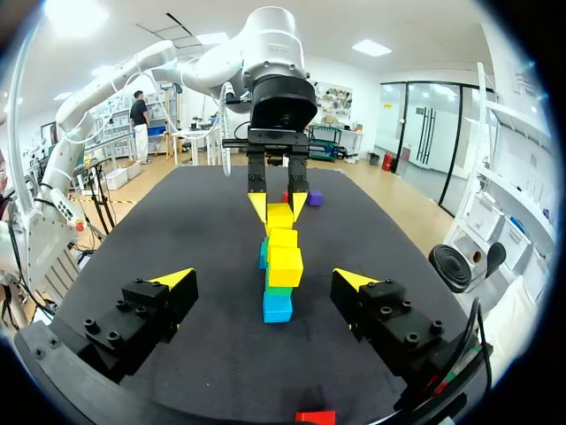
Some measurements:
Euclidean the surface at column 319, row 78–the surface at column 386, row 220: 4.60 metres.
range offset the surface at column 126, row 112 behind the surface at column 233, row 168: 2.54 metres.
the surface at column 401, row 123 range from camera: 3.30 metres.
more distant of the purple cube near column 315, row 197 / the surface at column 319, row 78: The surface at column 319, row 78.
